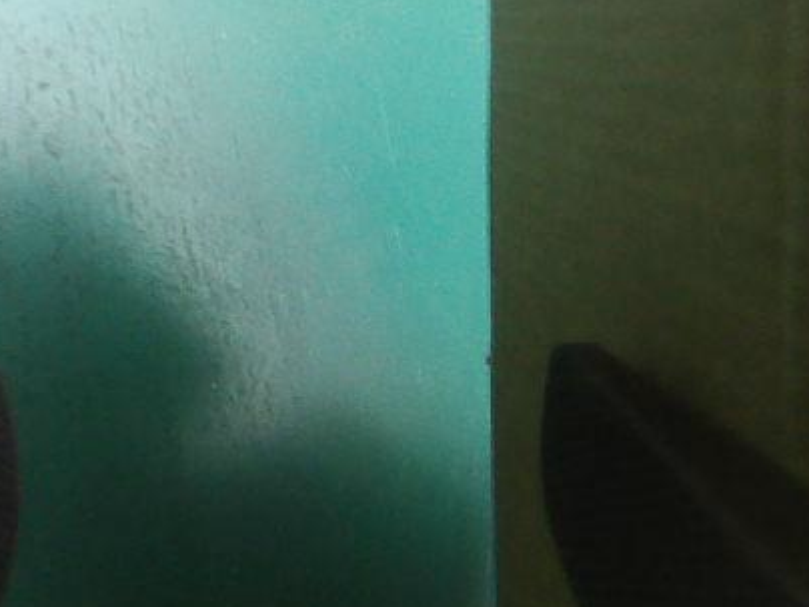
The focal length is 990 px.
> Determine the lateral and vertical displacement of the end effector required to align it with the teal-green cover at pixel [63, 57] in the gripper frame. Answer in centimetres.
7.8 to the left, 2.4 down
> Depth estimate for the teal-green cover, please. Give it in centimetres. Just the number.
38.5
